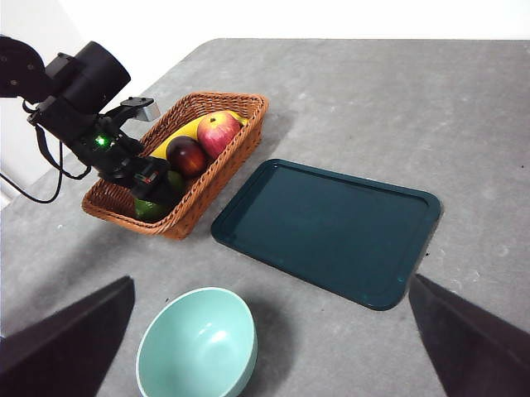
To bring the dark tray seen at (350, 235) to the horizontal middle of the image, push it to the left.
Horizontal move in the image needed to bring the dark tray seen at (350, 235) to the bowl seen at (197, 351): left.
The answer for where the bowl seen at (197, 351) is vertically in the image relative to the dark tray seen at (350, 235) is down.
